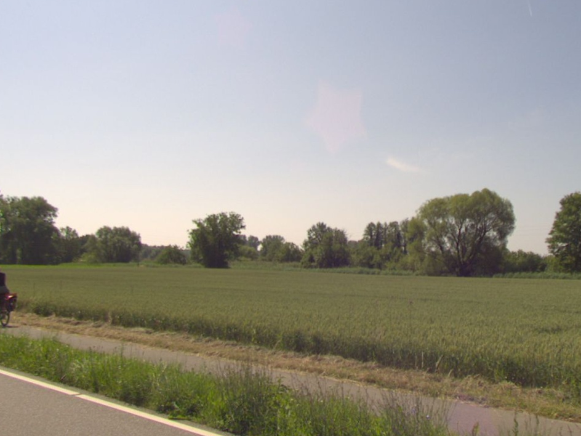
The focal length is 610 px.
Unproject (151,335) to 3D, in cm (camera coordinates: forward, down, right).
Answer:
(1522, 282, -339)

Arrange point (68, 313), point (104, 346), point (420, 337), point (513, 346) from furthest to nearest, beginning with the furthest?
point (68, 313) > point (104, 346) > point (420, 337) > point (513, 346)

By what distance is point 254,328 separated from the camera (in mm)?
13636

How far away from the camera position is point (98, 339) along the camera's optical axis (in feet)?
48.8

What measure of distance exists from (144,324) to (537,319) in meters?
10.9

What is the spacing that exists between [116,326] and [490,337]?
10.3 meters

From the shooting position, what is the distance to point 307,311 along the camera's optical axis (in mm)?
18661

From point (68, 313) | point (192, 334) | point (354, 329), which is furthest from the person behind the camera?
point (68, 313)

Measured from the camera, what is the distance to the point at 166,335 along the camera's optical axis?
47.4 feet

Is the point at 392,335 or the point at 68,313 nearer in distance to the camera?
the point at 392,335

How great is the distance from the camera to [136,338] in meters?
14.2

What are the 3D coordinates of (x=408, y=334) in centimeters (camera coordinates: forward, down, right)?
(1154, 217, 226)

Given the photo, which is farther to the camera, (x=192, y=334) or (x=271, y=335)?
(x=192, y=334)

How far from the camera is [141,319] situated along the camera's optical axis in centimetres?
1628

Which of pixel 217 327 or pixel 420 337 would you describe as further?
pixel 217 327

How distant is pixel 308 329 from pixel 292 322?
128cm

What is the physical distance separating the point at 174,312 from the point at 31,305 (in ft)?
21.7

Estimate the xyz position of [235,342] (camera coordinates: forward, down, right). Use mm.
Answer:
(13426, 2639, -1181)

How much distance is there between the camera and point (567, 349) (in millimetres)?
9617

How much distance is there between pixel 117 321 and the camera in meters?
17.1

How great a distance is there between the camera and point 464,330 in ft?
41.2

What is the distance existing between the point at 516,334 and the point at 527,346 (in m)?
0.71

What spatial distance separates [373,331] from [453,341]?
2.12 metres
